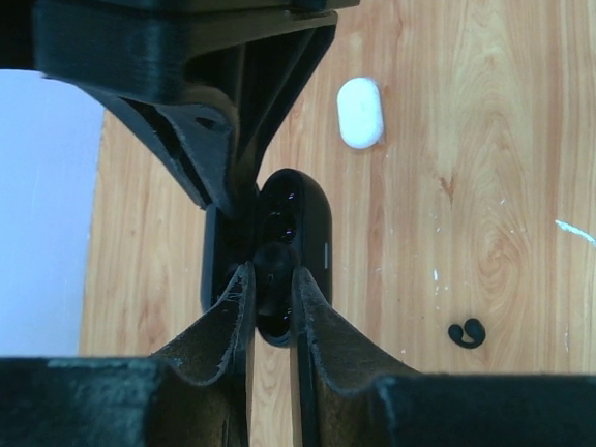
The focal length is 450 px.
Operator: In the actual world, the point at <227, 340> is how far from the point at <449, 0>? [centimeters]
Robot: About 41.6 centimeters apart.
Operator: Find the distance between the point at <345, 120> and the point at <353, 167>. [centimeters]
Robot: roughly 4.5 centimeters
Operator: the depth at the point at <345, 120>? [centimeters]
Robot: Maybe 41.9 centimeters.
